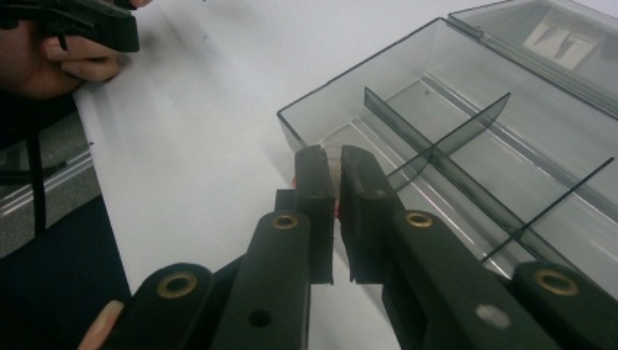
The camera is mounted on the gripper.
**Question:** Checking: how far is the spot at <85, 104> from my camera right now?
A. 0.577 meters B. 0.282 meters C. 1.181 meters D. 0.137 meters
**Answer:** B

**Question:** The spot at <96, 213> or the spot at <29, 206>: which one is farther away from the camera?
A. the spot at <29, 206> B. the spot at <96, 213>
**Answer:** A

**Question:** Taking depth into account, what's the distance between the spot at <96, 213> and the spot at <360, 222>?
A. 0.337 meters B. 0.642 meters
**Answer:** A

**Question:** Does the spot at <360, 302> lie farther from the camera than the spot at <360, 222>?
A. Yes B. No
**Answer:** A

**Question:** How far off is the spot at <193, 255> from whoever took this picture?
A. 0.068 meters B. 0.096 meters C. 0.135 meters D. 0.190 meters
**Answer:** D

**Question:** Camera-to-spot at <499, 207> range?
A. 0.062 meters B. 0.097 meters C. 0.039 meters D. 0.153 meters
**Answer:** D

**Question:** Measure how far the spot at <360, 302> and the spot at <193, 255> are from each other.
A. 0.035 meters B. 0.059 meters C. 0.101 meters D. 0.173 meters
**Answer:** C

